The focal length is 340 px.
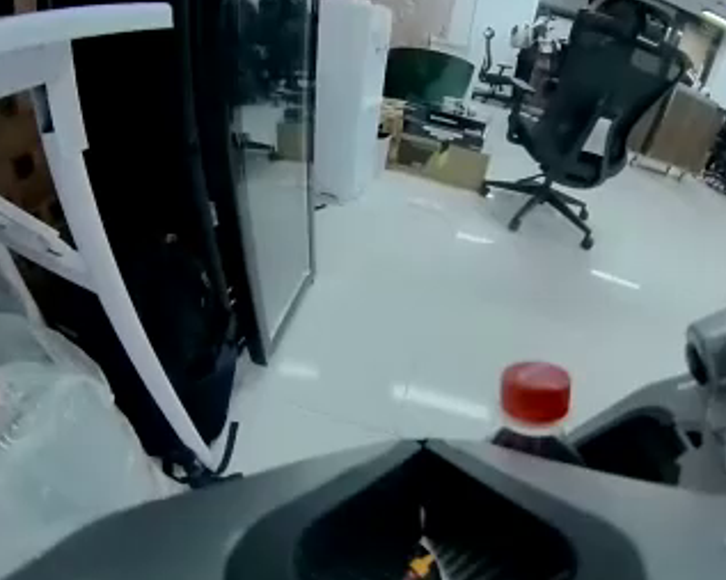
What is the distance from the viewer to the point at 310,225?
3.206ft

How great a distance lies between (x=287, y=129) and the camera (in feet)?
2.236

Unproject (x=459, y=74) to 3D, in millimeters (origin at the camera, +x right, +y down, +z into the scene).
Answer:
(661, -1563, 2174)

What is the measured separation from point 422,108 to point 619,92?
0.998 meters

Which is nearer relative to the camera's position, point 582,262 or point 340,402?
point 340,402

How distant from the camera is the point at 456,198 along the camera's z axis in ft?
5.633

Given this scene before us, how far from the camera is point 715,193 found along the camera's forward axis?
304.4 cm

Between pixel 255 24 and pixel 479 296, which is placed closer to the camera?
pixel 255 24

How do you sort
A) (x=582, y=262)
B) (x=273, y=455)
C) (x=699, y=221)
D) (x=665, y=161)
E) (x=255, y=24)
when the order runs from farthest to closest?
(x=665, y=161) → (x=699, y=221) → (x=582, y=262) → (x=273, y=455) → (x=255, y=24)

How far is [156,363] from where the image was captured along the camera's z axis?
44.0 centimetres

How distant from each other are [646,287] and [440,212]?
3.441 feet

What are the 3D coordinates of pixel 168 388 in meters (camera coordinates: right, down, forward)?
(-0.284, 0.143, 0.473)

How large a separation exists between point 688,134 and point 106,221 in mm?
4938

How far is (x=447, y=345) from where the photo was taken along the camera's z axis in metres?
0.959

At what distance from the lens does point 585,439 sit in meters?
0.149

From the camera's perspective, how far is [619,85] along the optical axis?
3.166 feet

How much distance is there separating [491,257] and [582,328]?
0.453 meters

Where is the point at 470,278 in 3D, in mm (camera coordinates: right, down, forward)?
(388, -40, 1207)

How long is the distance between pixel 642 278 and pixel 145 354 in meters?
1.850

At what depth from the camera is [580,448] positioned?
150 mm

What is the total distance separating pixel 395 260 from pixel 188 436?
34.88 inches

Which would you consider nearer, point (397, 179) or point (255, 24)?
point (255, 24)

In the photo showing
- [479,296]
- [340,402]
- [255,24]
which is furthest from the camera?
[479,296]
